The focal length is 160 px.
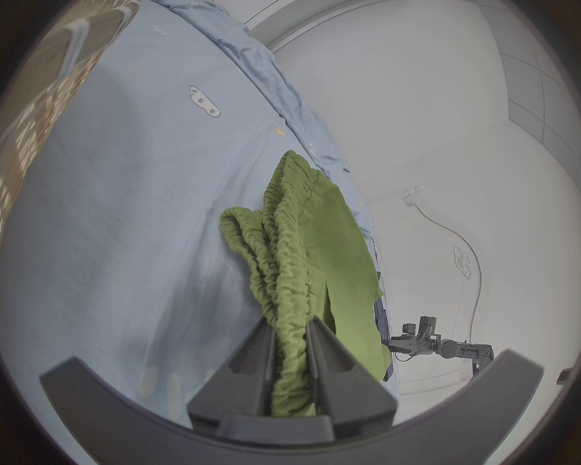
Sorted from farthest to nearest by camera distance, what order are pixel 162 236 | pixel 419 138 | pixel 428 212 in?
pixel 419 138 > pixel 428 212 > pixel 162 236

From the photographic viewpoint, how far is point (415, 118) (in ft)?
3.378

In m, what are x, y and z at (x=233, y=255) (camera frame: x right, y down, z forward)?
(-0.041, 0.017, 0.111)

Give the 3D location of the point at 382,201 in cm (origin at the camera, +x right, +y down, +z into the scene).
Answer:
(83.0, -28.6, 126.8)

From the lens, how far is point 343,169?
62.2 centimetres

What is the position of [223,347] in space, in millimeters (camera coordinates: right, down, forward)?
(-40, 69, 78)

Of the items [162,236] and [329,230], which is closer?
[162,236]

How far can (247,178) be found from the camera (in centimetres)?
15.7

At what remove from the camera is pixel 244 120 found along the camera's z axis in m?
0.193

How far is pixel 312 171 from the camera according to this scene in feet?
0.412

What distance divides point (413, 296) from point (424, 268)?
19.5cm

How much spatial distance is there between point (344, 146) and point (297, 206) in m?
1.606

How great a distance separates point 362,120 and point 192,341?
169.0 centimetres

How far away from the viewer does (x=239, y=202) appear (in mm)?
135

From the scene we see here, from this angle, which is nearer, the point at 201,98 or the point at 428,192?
the point at 201,98

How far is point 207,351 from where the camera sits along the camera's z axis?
0.069 meters

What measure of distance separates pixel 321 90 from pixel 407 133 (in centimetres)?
94.0

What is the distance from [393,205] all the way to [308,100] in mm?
1138

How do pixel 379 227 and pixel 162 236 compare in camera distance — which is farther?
pixel 379 227

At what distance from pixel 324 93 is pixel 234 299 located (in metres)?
1.552

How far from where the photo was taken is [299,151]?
1.220ft

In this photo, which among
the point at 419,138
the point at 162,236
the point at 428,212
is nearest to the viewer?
the point at 162,236

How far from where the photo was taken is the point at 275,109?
353mm
